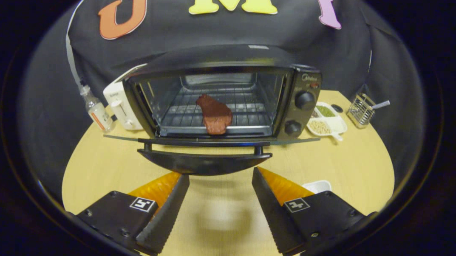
[request] Would the part of the small white rectangular tray at pixel <335, 122> be in the half of this photo touching the neighbouring image if the neighbour went on the right?
[reply] yes
[request] With sorted(objs, key=lambda o: o.x), would the small white rectangular tray at pixel <335, 122> appear after or before a detection at the image's centre column?
[reply] after
